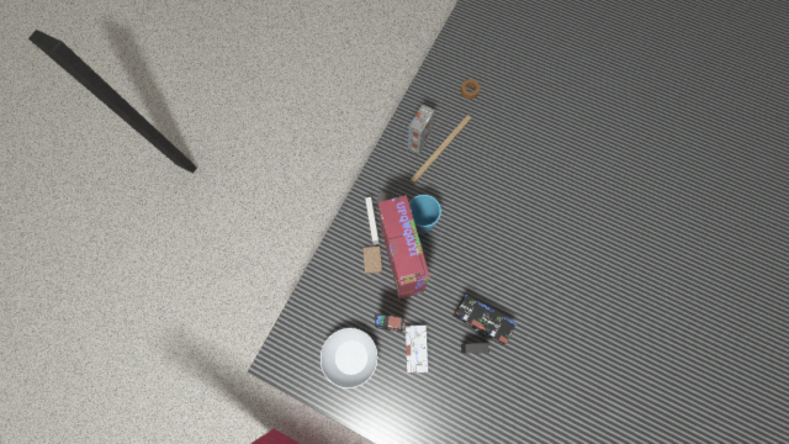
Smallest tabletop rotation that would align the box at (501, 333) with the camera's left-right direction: 31 deg
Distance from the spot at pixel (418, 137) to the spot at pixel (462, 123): 17.8 centimeters
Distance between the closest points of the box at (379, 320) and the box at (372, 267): 11.6 centimeters
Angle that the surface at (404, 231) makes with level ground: 0 deg
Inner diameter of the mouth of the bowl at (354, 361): 12.7 centimeters
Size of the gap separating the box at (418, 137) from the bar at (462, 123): 3.1 centimeters
